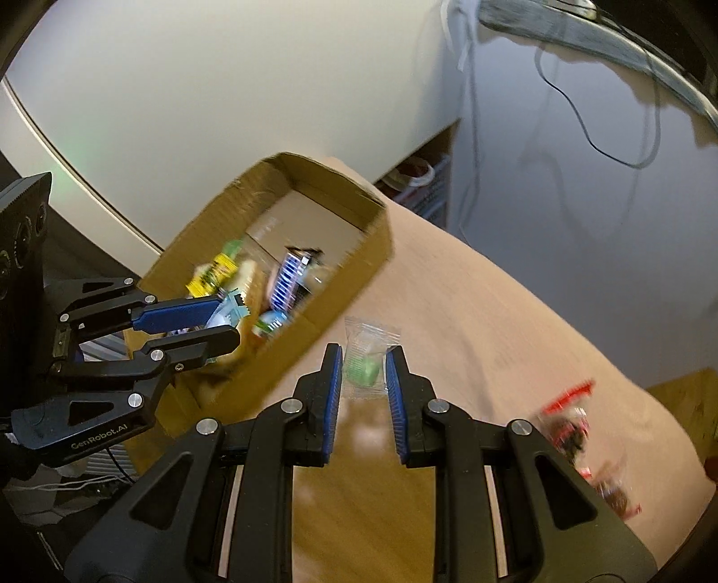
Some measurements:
> Where along the depth axis is the green candy @ 365,364, counting from the camera? Answer in centimetres. No need to be exact. Digits only.
12
> Let me know the depth of the spot at pixel 221,225. Answer in centimetres. No need to be exact. Digits only.
27
> what's the gap in depth from the spot at pixel 594,248 to the spot at pixel 548,223
Answer in centimetres. No need to be exact. Digits only.
8
